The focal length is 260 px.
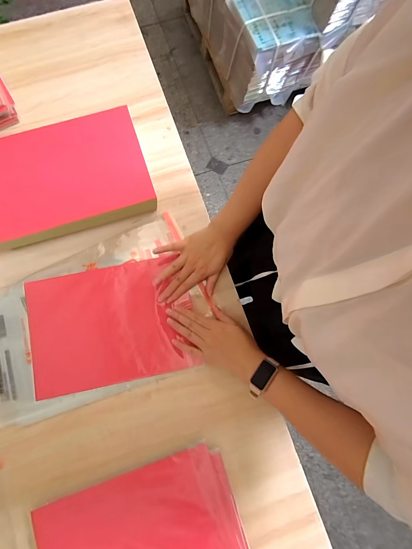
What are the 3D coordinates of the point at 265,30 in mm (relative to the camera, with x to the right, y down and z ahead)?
(242, -1033, 1123)

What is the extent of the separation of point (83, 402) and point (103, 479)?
12.7 centimetres

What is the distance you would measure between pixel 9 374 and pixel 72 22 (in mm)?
758

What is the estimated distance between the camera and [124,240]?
48.9cm

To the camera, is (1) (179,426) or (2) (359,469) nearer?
(2) (359,469)

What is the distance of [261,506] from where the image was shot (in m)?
0.449

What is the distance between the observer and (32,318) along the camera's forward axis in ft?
1.480

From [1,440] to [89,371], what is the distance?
180mm

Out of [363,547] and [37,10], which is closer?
[363,547]

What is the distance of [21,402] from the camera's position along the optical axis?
0.425m

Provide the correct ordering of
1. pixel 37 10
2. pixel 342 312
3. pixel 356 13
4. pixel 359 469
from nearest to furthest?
pixel 342 312
pixel 359 469
pixel 356 13
pixel 37 10

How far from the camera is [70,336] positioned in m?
0.455

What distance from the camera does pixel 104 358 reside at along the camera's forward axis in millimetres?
456

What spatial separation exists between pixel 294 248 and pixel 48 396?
462mm

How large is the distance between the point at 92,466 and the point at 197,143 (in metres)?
1.473

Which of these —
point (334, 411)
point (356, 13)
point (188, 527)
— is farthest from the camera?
point (356, 13)

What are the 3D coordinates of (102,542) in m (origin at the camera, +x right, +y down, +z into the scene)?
(-0.164, 0.417, 0.401)

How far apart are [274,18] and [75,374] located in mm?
1534

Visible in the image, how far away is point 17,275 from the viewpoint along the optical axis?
0.465 meters

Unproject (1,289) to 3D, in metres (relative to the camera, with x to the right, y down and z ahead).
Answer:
(-0.389, 0.028, 0.460)

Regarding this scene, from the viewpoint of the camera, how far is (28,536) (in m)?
0.400

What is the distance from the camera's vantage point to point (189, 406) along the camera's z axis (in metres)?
0.464

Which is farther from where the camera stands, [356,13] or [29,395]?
[356,13]
